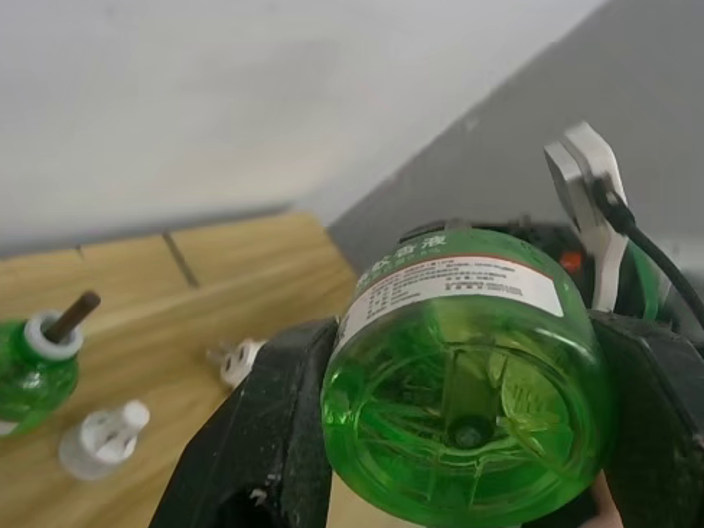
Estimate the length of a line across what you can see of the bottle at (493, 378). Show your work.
Actual span: about 3.9 cm
Endpoints: (325, 378), (606, 378)
Apparent span = 606 - 325 = 281 px
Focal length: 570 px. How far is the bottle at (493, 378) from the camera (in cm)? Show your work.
Depth = focal length * actual span / apparent span = 570 * 3.9 / 281 = 7.9 cm
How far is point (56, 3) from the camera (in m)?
0.197
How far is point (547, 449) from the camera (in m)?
0.081
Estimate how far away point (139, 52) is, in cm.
24.5
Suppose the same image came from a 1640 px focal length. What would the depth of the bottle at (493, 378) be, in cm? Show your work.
Depth = focal length * actual span / apparent span = 1640 * 3.9 / 281 = 22.8 cm
